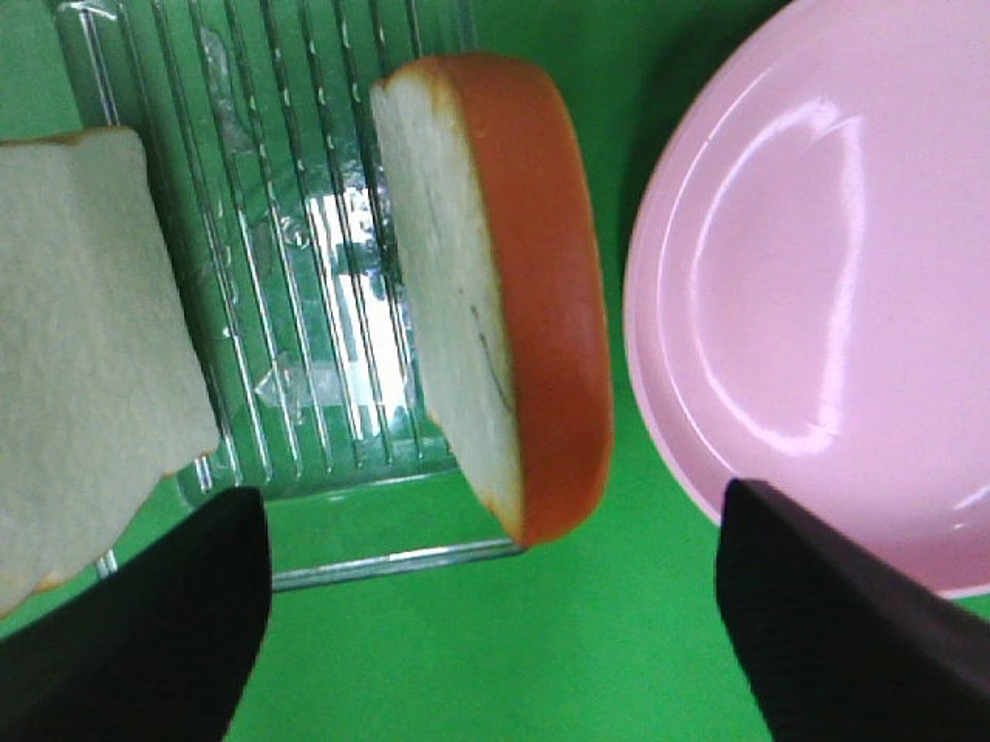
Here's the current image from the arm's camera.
Is the plate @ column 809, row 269 within a radius of 10 centimeters around the gripper fingertips? no
